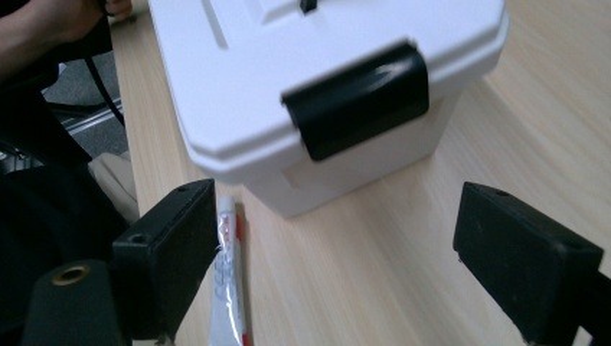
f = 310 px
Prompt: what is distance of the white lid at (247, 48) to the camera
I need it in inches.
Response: Depth: 6.6 inches.

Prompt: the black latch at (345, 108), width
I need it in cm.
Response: Roughly 3.5 centimeters.

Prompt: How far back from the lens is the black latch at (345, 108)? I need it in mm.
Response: 147 millimeters, roughly.

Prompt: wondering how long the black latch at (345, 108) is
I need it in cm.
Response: 6.5 centimeters end to end.

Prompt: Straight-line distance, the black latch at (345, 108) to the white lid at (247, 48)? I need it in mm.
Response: 66 millimeters

